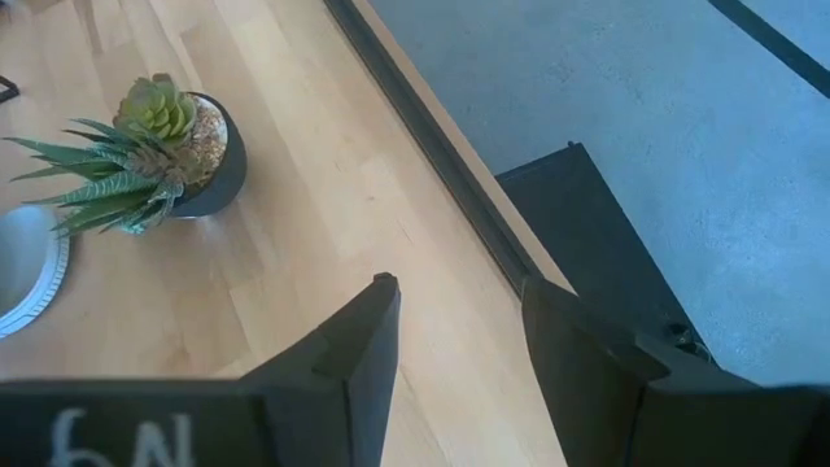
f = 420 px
the potted plant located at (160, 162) lateral position vs fingertips (m; use signs: + is left)	+0.179
measured depth of the potted plant (m)	0.277
